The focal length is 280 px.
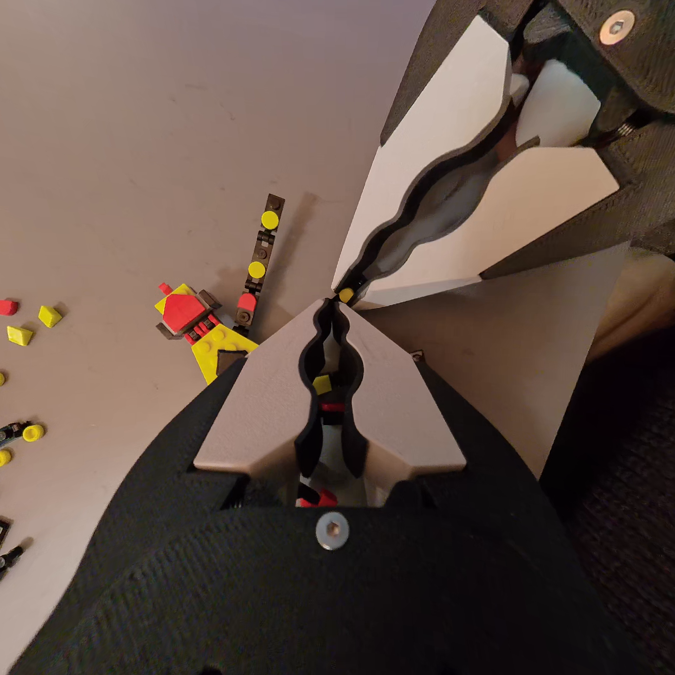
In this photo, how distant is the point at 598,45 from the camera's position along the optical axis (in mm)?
69

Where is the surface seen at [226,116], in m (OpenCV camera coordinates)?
(-0.064, -0.127, 0.163)

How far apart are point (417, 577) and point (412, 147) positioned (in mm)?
120

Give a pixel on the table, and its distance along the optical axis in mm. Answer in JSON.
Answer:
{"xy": [146, 128], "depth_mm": 160}

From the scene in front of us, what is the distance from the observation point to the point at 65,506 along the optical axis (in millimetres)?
144

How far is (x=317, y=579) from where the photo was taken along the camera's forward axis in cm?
4.4

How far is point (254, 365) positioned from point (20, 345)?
5.89 inches

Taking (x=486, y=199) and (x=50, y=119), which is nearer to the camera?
(x=486, y=199)

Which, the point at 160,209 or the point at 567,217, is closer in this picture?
the point at 567,217

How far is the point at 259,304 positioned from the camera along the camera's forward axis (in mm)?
156

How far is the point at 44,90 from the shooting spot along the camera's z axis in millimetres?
159

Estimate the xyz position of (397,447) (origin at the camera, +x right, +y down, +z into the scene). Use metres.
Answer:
(0.015, 0.027, 0.068)

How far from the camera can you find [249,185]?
16.1 cm

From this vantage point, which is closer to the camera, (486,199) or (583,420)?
(486,199)

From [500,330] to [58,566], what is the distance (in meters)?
0.261

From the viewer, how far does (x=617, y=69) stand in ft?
0.225

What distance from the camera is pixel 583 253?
0.084 metres

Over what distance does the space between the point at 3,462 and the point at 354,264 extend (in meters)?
0.199
